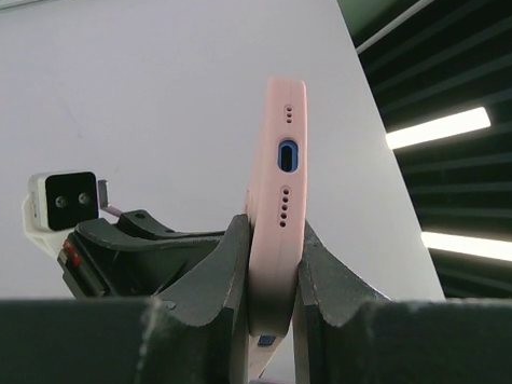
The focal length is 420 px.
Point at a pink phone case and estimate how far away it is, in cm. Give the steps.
Location: (277, 193)
Opposite edges: (267, 334), (283, 79)
Size in the image = sqrt((283 - 267)^2 + (334 - 79)^2) = 256 px
Physical size: about 7.3 cm
Distance = focal length * physical size / size in the image = 420 * 7.3 / 256 = 12.0 cm
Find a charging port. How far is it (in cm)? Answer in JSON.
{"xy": [289, 147], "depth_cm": 12.0}
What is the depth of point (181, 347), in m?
0.046
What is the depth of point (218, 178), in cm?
87.1
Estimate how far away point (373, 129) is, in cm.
97.1
